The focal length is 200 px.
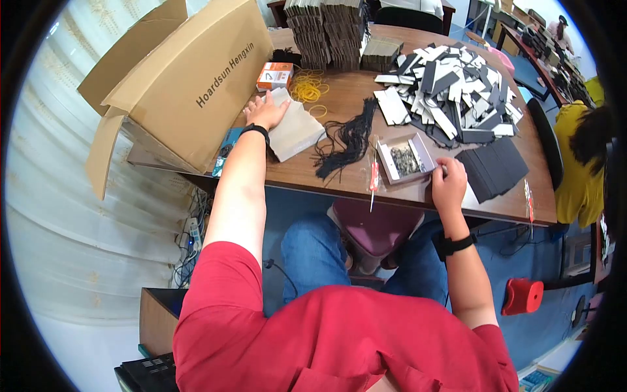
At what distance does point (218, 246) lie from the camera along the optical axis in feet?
0.68

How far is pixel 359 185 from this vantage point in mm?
420

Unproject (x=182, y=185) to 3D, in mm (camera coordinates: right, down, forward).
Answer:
(-893, -27, 1175)

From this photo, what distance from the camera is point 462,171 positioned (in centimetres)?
32.5

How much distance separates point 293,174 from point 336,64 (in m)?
0.41

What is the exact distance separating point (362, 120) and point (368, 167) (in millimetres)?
134

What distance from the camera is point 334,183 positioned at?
0.43 m

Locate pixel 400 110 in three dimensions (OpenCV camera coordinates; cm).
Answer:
(22.3, -20.2, 45.6)

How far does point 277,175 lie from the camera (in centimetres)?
46.8

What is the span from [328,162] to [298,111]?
0.16 m

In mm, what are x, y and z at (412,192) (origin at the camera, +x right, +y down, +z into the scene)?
(208, 5, 388)

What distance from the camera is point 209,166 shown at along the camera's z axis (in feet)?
1.70

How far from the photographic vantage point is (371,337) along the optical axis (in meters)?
0.18

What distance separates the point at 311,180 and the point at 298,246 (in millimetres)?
193

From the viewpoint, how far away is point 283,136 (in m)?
0.47

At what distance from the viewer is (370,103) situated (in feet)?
1.62

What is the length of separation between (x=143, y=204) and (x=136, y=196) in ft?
0.20

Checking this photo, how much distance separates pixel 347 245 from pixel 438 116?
23.48 inches
